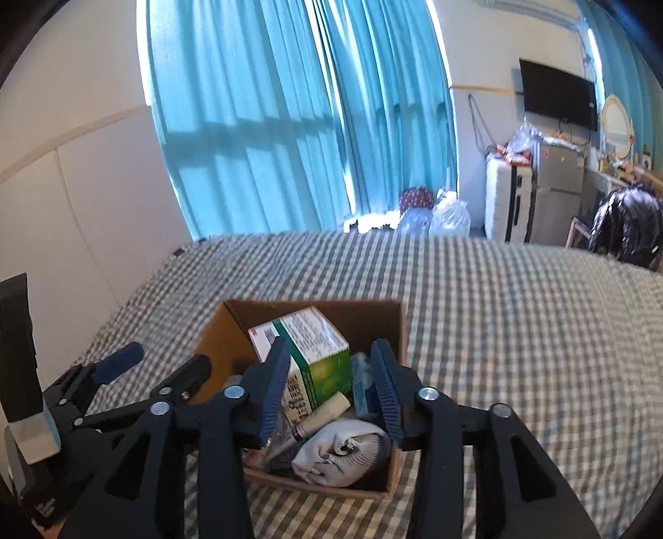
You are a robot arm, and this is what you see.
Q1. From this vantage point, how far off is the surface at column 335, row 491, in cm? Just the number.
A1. 12.7

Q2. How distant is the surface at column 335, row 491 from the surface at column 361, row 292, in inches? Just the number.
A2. 12.3

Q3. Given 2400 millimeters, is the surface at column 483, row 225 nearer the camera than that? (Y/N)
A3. Y

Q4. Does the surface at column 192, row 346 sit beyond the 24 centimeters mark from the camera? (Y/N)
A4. Y

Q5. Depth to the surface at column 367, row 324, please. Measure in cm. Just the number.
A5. 27.4

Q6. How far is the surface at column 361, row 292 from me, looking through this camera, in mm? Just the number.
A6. 410

